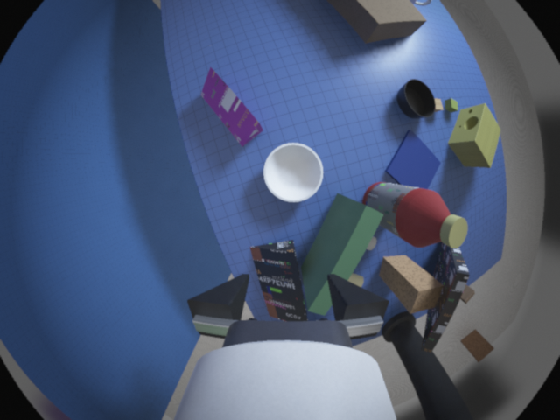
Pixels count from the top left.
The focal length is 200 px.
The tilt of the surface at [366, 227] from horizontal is 0°.
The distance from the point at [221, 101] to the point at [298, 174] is 164 millimeters.
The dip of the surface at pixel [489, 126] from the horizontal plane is 0°.
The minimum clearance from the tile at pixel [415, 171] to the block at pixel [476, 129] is 53 millimeters.
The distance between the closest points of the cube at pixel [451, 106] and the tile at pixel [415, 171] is 115 millimeters.
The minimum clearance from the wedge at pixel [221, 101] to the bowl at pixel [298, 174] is 38 millimeters.
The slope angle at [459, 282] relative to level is 41°.
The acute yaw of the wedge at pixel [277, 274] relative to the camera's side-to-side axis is 79°.
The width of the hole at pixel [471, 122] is 38 millimeters.
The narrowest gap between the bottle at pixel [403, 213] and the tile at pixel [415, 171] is 13 millimeters.
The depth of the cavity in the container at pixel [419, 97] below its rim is 31 millimeters.
